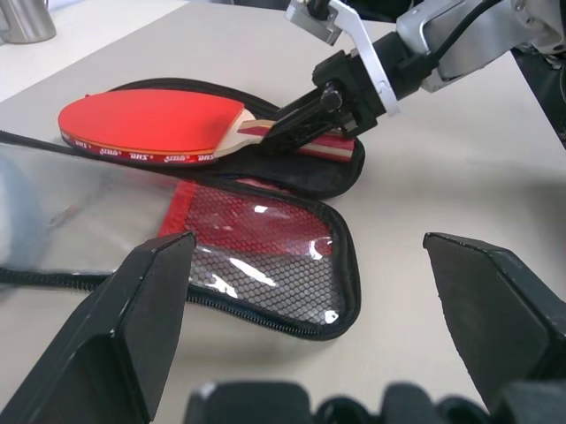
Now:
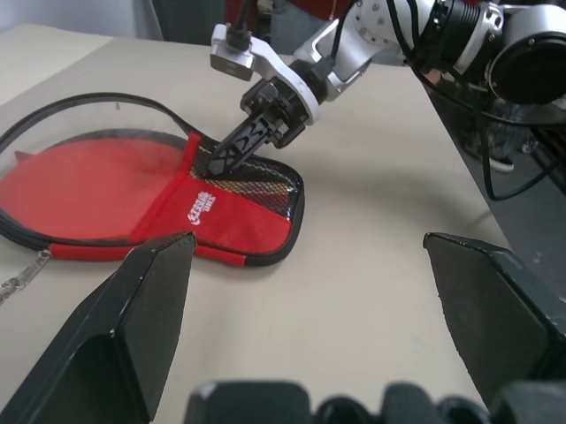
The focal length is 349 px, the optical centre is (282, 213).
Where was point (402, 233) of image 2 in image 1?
[463, 197]
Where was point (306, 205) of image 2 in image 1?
[364, 162]
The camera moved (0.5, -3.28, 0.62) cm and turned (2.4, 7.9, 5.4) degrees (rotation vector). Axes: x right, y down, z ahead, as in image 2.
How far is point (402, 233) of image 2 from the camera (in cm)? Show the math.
In image 1: (463, 197)
Lens distortion: small
Without the rotation = (463, 197) rotated by (-2.4, -7.9, -5.4) degrees = (404, 198)
Shift in y = 198 - 233 = -35 px
Pixels from centre = 198 - 213 = -15 px
Depth = (focal length * move down - pixels from centre * move ahead) / shift = (349 * (-3.28) - (-15) * 0.62) / (-35) = (-1144.72 - (-9.3)) / (-35) = -1135.42 / (-35) = 32.4 cm
